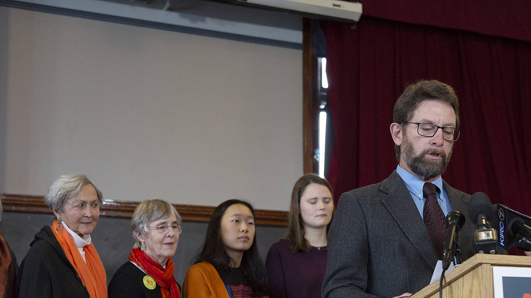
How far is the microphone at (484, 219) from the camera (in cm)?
129.9
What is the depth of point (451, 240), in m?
1.313
